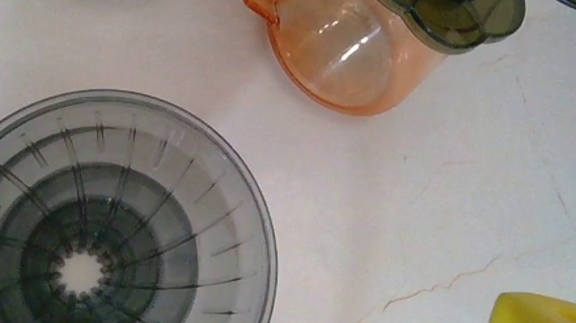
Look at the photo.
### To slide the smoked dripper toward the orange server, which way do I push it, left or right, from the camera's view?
right

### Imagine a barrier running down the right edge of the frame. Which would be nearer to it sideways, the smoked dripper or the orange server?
the orange server

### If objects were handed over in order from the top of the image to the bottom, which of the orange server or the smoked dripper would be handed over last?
the smoked dripper

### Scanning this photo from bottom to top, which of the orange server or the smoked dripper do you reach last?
the orange server

